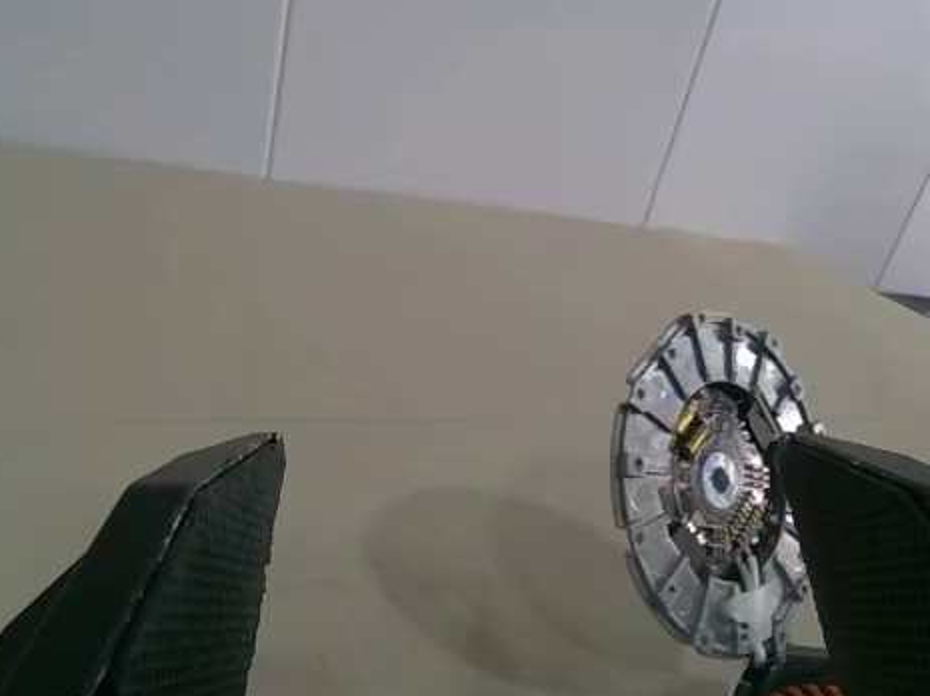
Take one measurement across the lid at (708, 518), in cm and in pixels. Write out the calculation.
Actual size ~ 9.1 cm
Edge pixels: (696, 649), (728, 316)
Size in the image = sqrt((728 - 696)**2 + (649 - 316)**2) = 335 px
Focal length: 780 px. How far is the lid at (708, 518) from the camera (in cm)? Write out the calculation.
Depth = focal length * actual size / size in the image = 780 * 9.1 / 335 = 21.2 cm
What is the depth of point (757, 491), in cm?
22.3
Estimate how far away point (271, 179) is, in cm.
63.7
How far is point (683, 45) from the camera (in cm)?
73.3
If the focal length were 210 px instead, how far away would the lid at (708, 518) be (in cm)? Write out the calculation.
Depth = focal length * actual size / size in the image = 210 * 9.1 / 335 = 5.7 cm
